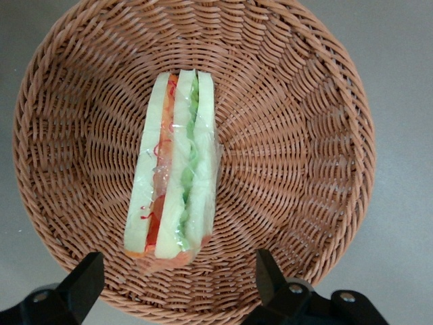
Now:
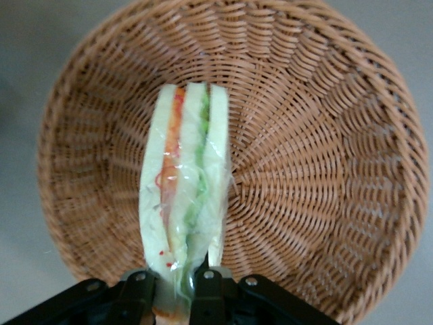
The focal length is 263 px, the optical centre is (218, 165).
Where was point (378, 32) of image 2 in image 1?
[339, 27]
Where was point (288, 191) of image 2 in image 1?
[256, 168]
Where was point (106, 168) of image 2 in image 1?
[83, 145]
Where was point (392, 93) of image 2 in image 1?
[345, 77]
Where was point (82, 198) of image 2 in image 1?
[59, 172]
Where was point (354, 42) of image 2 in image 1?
[314, 30]
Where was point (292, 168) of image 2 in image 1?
[260, 146]
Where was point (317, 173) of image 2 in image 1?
[283, 152]
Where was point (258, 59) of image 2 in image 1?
[231, 45]
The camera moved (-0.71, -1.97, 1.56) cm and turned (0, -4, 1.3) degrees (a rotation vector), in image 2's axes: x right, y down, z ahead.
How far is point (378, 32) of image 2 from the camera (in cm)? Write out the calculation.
Match in image 1: (339, 27)
Lens distortion: small
Corrected for the turn = (339, 27) rotated by (0, 4, -1.3) degrees = (359, 19)
Disparity in x = 359 − 378 = -19 px
Pixels from centre = 359 − 218 = 141 px
Depth = (focal length × move right − pixels from centre × move ahead) ÷ disparity = (263 × (-0.71) − 141 × 1.56) ÷ (-19) = (-186.73 − 219.96) ÷ (-19) = -406.69 ÷ (-19) = 21.4 cm
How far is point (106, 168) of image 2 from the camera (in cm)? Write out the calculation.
Match in image 1: (83, 145)
Lens distortion: small
Corrected for the turn = (83, 145) rotated by (0, 4, -1.3) degrees = (105, 148)
Disparity in y = 148 − 168 = -20 px
Pixels from centre = 148 − 165 = -17 px
Depth = (focal length × move down − pixels from centre × move ahead) ÷ disparity = (263 × (-1.97) − (-17) × 1.56) ÷ (-20) = (-518.11 − (-26.52)) ÷ (-20) = -491.59 ÷ (-20) = 24.6 cm
